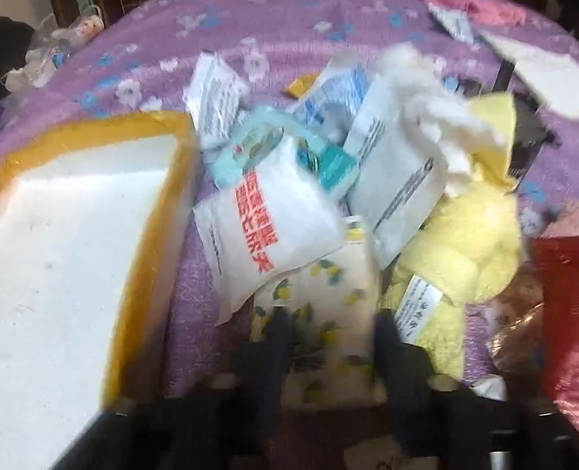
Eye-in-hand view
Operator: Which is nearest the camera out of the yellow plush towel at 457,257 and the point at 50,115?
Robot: the yellow plush towel at 457,257
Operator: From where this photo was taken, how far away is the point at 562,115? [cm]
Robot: 24.1 cm
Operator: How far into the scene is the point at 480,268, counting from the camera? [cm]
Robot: 12.4 cm
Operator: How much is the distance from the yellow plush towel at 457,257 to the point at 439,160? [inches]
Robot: 1.6 in
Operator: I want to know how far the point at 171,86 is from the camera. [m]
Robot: 0.262 m
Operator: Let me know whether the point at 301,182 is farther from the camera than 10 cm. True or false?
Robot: true
